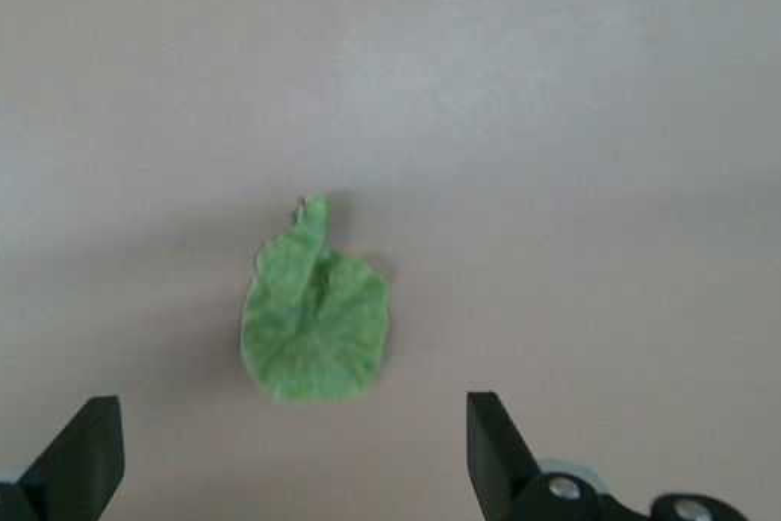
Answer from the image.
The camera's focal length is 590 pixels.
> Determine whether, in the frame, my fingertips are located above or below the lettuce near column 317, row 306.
below
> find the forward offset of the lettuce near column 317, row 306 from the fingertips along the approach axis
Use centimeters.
24.7 centimeters
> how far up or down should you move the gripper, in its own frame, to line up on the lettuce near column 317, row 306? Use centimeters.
down by 5.3 centimeters
